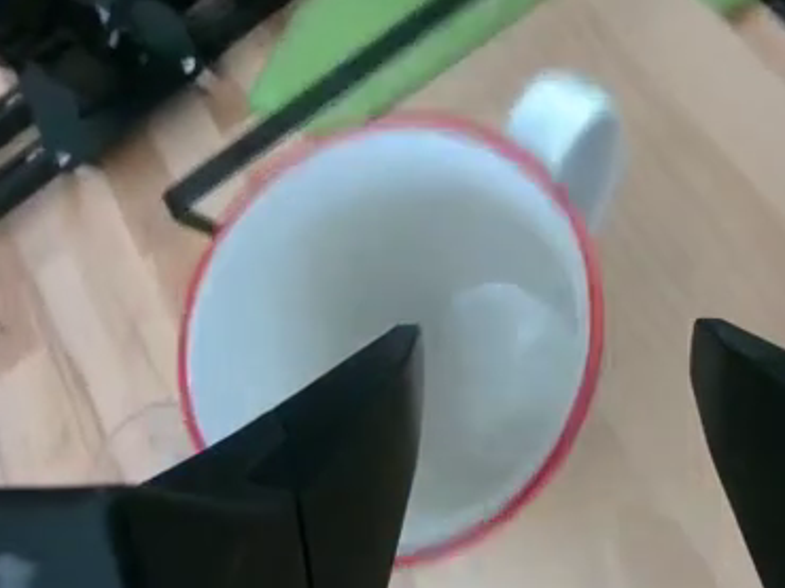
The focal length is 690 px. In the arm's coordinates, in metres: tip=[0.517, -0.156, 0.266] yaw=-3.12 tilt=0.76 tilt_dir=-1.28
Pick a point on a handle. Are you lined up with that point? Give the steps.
Handle: at (561, 119)
Spot straight below the gripper: (617, 425)
Error right in the image ≈ 0.001 m
Error up in the image ≈ 0.051 m
Image right, in the arm's axes = (cos(yaw), sin(yaw)) = (cos(-3.12), sin(-3.12)) = (-1.000, -0.022)
Image up, in the arm's axes = (-sin(yaw), cos(yaw)) = (0.022, -1.000)
Move = error right × image right + error up × image up = 0.001 × (-1.000, -0.022) + 0.051 × (0.022, -1.000) = (0.000, -0.051) m
Target = tip + move = (0.517, -0.156) + (0.000, -0.051) = (0.517, -0.207) m
Length of the move = √(0.000² + (-0.051)²) = 0.051 m
Lined up (within 0.02 m)? 0.051 ≥ 0.02, so no
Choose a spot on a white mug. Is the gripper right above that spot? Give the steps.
White mug: at (414, 221)
Spot straight below the gripper: (617, 425)
Error right in the image ≈ -0.034 m
Error up in the image ≈ 0.036 m
Image right, in the arm's axes = (cos(yaw), sin(yaw)) = (cos(-3.12), sin(-3.12)) = (-1.000, -0.022)
Image up, in the arm's axes = (-sin(yaw), cos(yaw)) = (0.022, -1.000)
Move = error right × image right + error up × image up = -0.034 × (-1.000, -0.022) + 0.036 × (0.022, -1.000) = (0.035, -0.035) m
Target = tip + move = (0.517, -0.156) + (0.035, -0.035) = (0.552, -0.191) m
Length of the move = √(0.035² + (-0.035)²) = 0.049 m
Lined up (within 0.02 m)? 0.049 ≥ 0.02, so no
